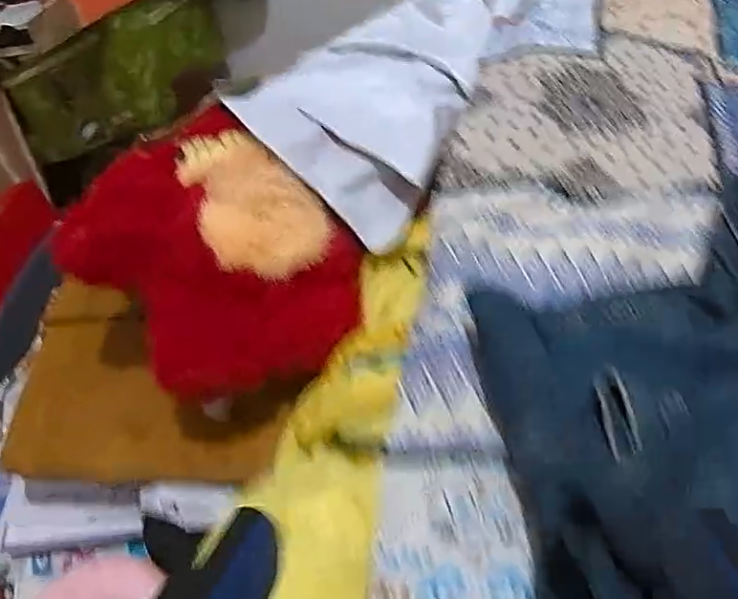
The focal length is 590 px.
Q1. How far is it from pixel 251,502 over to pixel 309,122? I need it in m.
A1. 0.329 m

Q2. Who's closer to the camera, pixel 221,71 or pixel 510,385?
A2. pixel 510,385

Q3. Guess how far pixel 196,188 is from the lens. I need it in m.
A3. 0.440 m

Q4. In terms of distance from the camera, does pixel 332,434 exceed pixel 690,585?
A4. yes

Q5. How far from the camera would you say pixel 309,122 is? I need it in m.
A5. 0.492 m

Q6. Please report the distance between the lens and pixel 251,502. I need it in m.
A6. 0.281 m

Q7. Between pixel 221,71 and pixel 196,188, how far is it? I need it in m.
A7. 1.294 m

